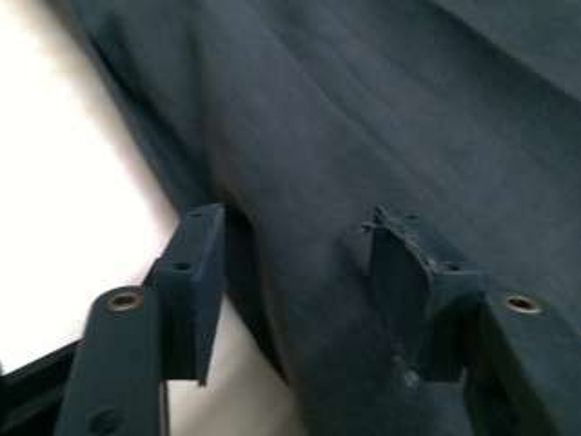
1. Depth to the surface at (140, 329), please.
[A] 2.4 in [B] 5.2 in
A
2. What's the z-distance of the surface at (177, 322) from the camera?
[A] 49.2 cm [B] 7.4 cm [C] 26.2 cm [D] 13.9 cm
B
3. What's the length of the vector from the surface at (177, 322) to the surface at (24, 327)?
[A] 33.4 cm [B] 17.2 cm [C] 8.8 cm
C
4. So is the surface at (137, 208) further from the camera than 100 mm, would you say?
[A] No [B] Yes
B
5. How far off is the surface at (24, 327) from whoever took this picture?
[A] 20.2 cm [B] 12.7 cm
B
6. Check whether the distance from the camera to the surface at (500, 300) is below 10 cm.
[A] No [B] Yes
B
